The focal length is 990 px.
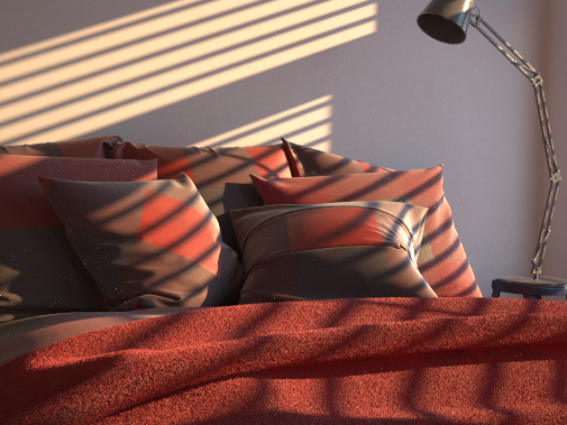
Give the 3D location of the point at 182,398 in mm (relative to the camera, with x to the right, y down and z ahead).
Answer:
(-173, 320, 1727)

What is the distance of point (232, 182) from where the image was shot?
11.4ft

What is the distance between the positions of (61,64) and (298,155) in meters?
0.92

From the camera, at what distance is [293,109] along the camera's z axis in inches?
156

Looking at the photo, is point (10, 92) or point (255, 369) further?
point (10, 92)

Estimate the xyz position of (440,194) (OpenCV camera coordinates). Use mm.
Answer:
(561, -64, 3525)

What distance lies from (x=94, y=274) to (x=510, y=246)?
2.19 metres

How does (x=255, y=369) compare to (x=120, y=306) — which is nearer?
(x=255, y=369)

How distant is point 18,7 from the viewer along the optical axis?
11.6 feet

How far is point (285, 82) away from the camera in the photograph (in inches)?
155

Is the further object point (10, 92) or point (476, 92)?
point (476, 92)

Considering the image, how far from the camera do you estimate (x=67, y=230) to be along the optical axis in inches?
114

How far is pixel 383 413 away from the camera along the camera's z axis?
1745 mm

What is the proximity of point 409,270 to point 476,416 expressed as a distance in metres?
1.17

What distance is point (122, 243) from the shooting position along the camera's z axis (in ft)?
9.34

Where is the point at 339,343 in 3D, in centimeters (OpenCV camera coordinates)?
(10, 24, 183)

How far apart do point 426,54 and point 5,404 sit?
108 inches

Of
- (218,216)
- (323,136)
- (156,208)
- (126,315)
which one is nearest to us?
(126,315)

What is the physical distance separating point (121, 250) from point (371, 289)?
72cm

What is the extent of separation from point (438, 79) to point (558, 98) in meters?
0.58

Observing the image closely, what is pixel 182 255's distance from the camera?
114 inches

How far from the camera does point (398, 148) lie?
415 centimetres

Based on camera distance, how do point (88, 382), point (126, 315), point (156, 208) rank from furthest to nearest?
point (156, 208), point (126, 315), point (88, 382)
